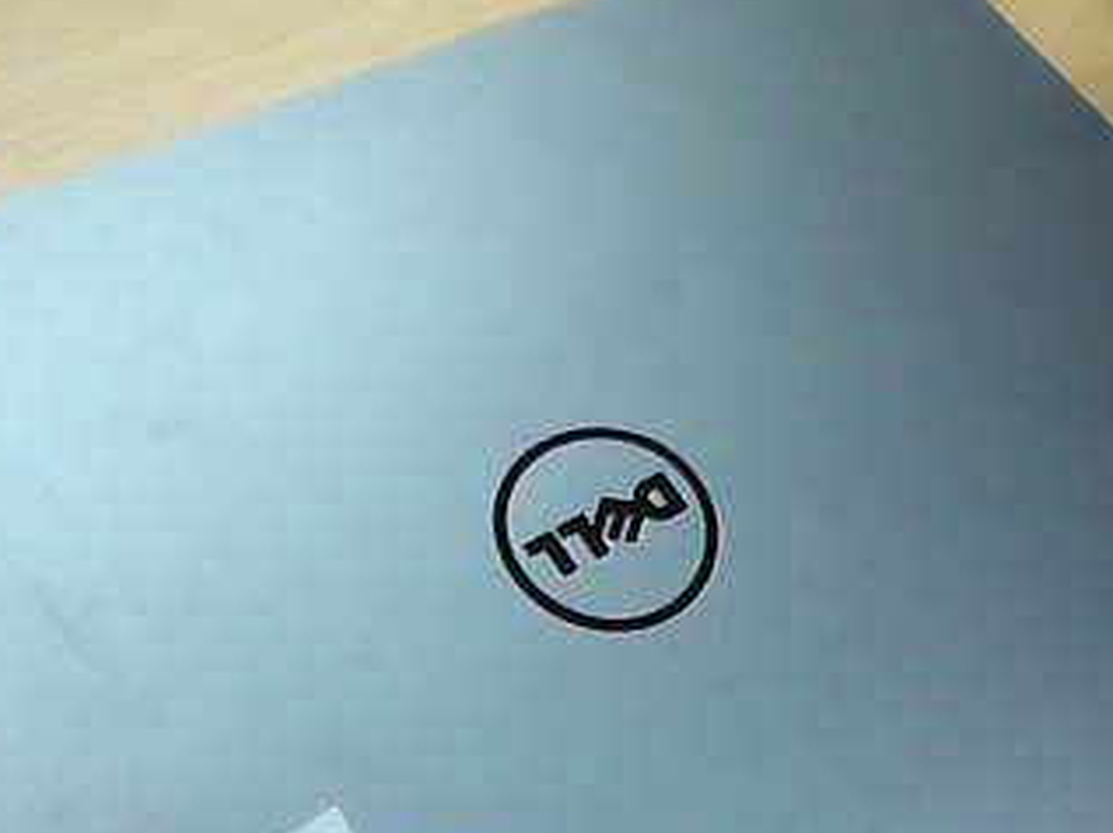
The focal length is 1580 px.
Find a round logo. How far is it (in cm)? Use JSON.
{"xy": [603, 519], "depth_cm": 28.0}
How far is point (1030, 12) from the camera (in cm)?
41.5
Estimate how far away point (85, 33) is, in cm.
35.2
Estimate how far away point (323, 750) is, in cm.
24.7
